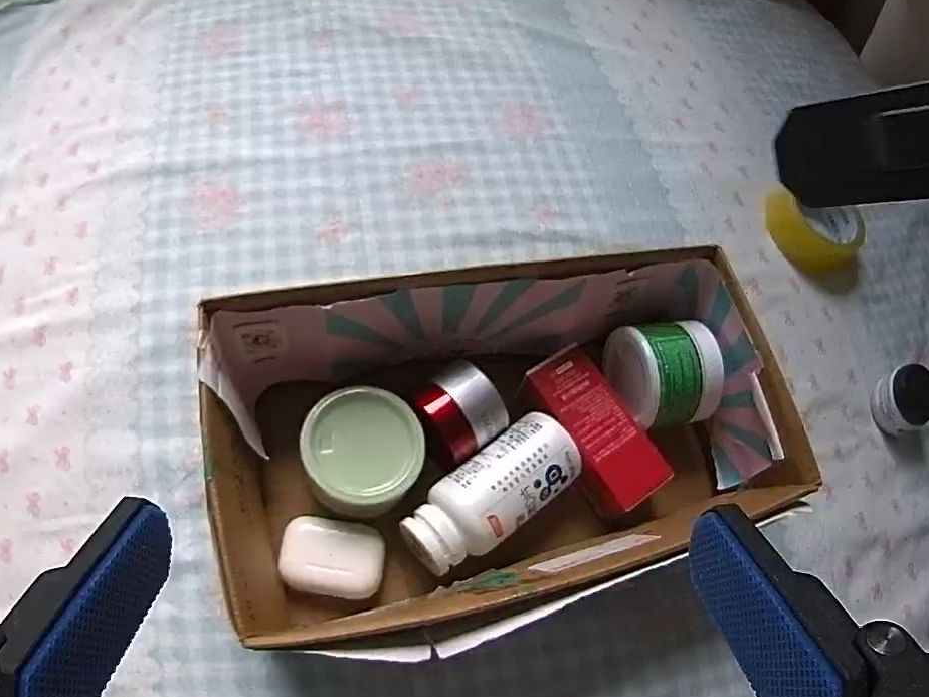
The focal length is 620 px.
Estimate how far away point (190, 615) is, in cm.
31.5
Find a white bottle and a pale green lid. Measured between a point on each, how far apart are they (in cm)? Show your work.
White bottle: at (474, 506), depth: about 32.4 cm
Pale green lid: at (362, 447), depth: about 33.6 cm
Offset in the image plane: about 6.8 cm
Depth offset = 33.6 - 32.4 = 1.2 cm
Straight-line distance = sqrt(offset in the image plane^2 + depth offset^2) = sqrt(6.8^2 + 1.2^2) = 6.9 cm
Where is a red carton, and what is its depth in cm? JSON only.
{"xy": [624, 470], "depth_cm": 35.0}
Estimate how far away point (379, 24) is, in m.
0.56
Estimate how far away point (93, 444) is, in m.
0.35
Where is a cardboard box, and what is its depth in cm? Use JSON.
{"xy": [272, 352], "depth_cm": 35.3}
